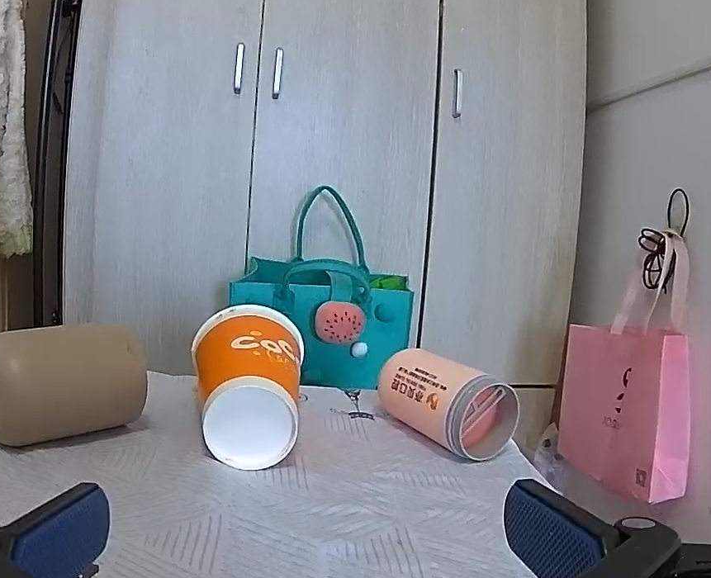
farther one between the spot at pixel (187, 330) and the spot at pixel (708, 49) - The spot at pixel (187, 330)
the spot at pixel (191, 504)–the spot at pixel (324, 27) distance - 1007 millimetres
camera depth of the spot at pixel (191, 504) - 308 millimetres
